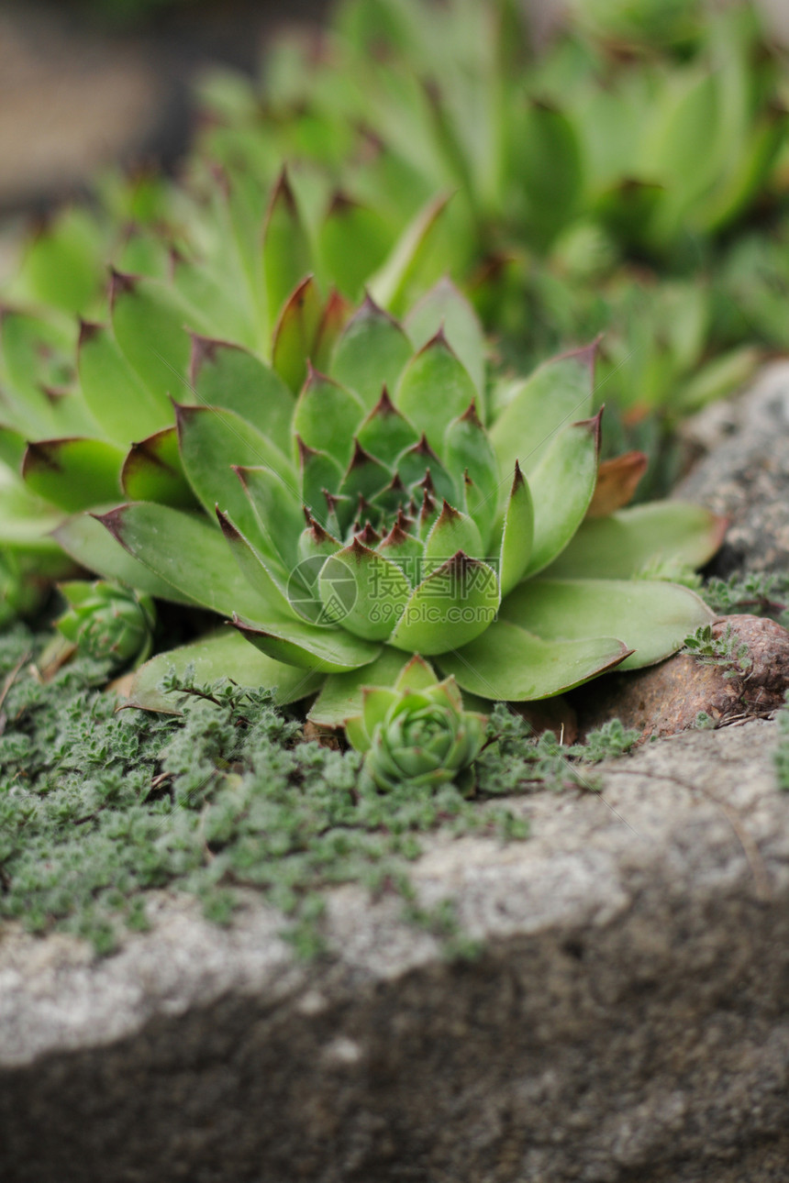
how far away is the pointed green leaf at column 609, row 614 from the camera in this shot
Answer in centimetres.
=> The pointed green leaf at column 609, row 614 sits about 17.9 cm away.
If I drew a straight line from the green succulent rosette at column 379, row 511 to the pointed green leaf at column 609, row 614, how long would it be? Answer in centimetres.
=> ~3.8 cm
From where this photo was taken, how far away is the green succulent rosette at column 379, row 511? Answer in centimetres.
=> It's 18.5 cm away.
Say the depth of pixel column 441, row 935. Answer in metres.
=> Pixel column 441, row 935 sits about 0.144 m away.
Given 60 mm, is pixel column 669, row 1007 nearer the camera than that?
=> no
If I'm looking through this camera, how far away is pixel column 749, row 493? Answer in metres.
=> 0.206 m.
